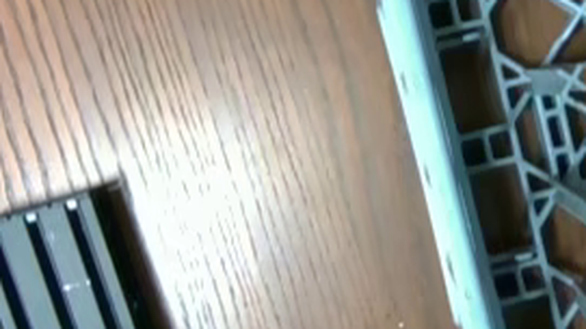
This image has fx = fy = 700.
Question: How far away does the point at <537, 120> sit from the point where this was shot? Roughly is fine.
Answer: about 0.32m

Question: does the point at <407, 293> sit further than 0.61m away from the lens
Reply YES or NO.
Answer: NO

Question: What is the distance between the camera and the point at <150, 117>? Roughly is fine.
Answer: about 0.37m

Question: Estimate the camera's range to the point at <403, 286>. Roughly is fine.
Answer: about 0.36m

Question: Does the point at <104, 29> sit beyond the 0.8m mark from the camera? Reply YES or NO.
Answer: NO

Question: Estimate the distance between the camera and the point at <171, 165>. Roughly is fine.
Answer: about 0.37m

